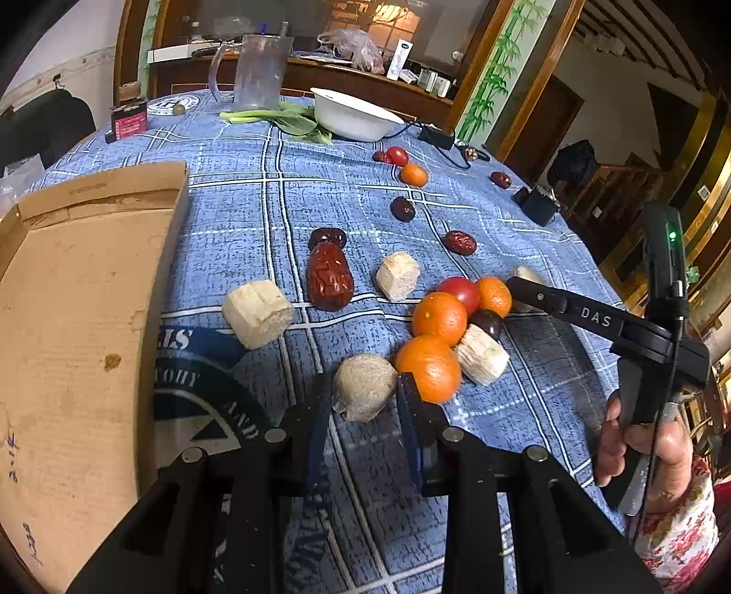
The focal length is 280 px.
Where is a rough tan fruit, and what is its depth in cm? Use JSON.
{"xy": [364, 386], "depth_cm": 11.8}
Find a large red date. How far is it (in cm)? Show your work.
Position in the image: (329, 276)
Edges: (307, 276), (352, 276)
Apparent span = 352 - 307 = 45 px
True span ≈ 2.5 cm
Depth = focal length · true span / apparent span = 280 · 2.5 / 45 = 15.6 cm
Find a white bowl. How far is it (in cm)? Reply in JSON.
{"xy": [354, 119], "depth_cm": 32.0}
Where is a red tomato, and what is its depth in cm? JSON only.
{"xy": [459, 290], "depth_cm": 17.7}
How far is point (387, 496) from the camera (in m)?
0.106
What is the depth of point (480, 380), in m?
0.146
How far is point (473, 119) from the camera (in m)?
0.923
